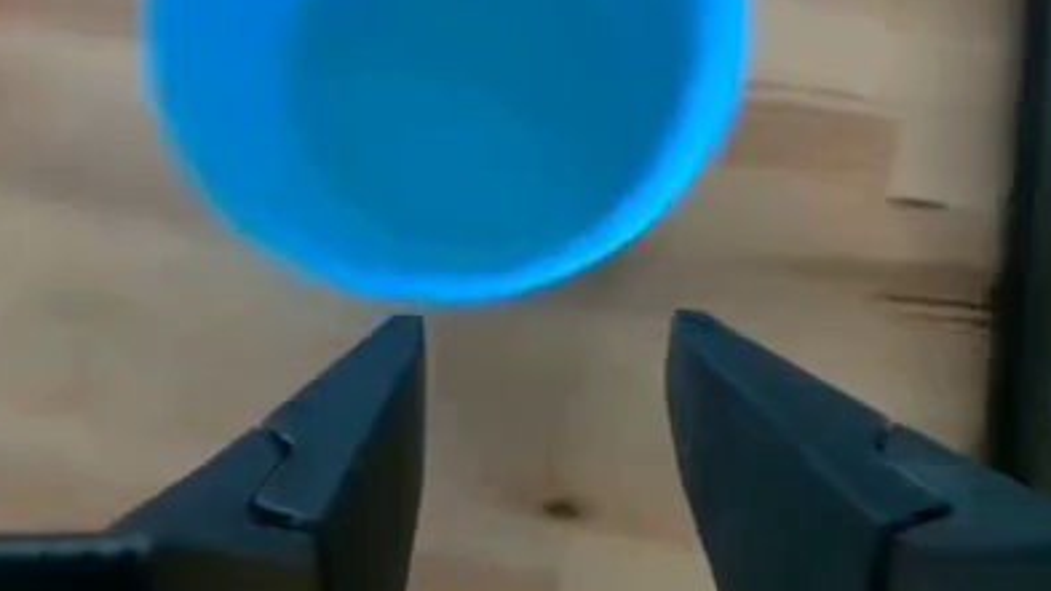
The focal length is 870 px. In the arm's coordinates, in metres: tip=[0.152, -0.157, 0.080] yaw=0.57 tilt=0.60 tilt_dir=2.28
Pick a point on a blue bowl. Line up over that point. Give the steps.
Blue bowl: at (447, 14)
Going straight down, the gripper lands at: (558, 376)
Gap right in the picture: about -0.024 m
Gap up in the picture: about 0.081 m
Picture right, in the arm's axes = (cos(yaw), sin(yaw)) = (cos(0.57), sin(0.57)) = (0.842, 0.540)
Picture up, in the arm's axes = (-sin(yaw), cos(yaw)) = (-0.540, 0.842)
Move = gap right * picture right + gap up * picture up = -0.024 * (0.842, 0.540) + 0.081 * (-0.540, 0.842) = (-0.064, 0.055) m
Goal = tip + move = (0.152, -0.157) + (-0.064, 0.055) = (0.088, -0.102) m
Length of the move = sqrt((-0.064)^2 + 0.055^2) = 0.084 m
Lined up before the move (within 0.02 m)? 0.084 >= 0.02, so no
